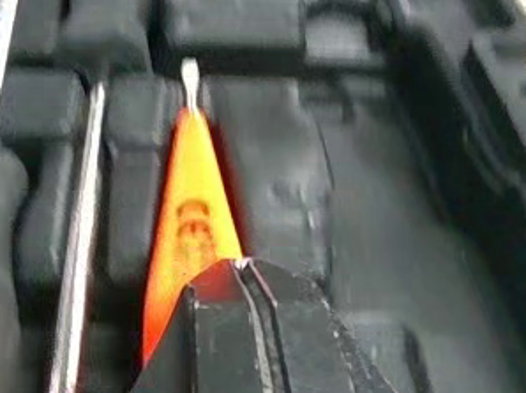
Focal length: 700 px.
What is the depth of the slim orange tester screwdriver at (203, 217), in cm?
12.3
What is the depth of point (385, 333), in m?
0.12
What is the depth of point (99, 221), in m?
0.12
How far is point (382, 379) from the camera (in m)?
0.07
